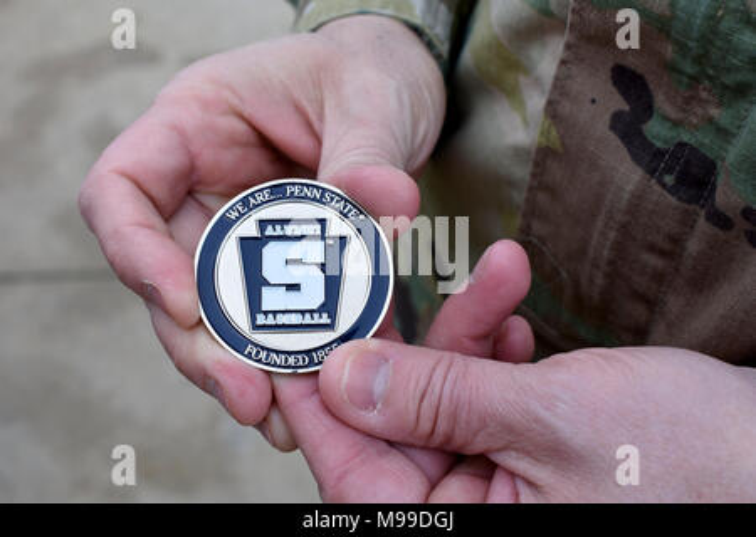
Could you tell me the width of the round metal coin at pixel 293,274? Use cm. Return JSON.
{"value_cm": 4.4}

From this vantage point, how far off is the round metal coin at pixel 293,274? Use cm. Return JSON.
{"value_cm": 27.9}

